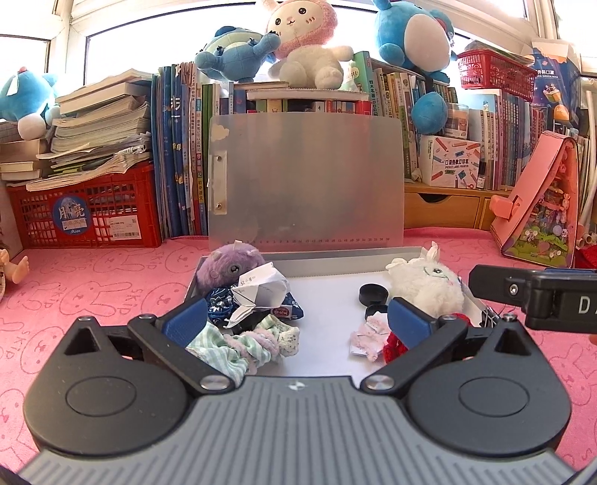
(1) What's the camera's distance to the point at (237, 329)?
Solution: approx. 22.2 cm
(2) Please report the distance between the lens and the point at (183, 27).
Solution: approx. 49.0 cm
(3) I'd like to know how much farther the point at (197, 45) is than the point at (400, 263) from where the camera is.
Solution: approx. 17.7 cm
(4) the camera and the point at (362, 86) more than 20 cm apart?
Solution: yes
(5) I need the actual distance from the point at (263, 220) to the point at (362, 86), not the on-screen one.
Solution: approx. 29.8 cm
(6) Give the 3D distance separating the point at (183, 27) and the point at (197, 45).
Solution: approx. 7.1 cm
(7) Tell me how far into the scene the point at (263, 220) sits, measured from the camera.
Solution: approx. 42.5 cm
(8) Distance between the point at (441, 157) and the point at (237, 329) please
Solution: approx. 45.1 cm
